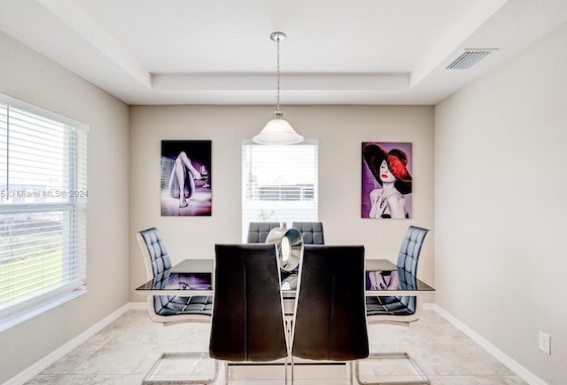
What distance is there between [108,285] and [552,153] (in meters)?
4.11

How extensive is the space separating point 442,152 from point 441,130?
252 millimetres

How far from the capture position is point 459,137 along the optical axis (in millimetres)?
3603

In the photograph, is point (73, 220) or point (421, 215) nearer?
point (73, 220)

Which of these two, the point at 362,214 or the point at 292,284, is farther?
the point at 362,214

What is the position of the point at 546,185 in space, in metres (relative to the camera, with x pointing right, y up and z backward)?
(1.81, 0.05, -2.38)

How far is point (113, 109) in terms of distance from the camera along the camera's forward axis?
379 centimetres

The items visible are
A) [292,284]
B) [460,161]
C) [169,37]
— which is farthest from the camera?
[460,161]

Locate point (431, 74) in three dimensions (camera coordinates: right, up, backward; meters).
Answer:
(1.33, 1.07, -3.12)

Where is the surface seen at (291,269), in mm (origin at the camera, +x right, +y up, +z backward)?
(61, -579, -2593)

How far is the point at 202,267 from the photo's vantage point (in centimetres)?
284

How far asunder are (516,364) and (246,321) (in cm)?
217

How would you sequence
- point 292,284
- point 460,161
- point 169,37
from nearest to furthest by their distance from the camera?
point 292,284 < point 169,37 < point 460,161

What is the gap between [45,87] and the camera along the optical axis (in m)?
2.73

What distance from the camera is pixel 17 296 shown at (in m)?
2.45

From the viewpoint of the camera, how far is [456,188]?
366 centimetres

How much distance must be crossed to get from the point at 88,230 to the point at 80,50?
1.64m

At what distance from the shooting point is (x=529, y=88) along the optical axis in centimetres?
256

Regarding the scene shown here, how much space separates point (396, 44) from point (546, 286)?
2.13 meters

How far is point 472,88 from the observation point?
3.34m

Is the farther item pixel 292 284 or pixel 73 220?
pixel 73 220

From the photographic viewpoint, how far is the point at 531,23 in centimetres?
220

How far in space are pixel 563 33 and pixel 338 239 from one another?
2750 millimetres
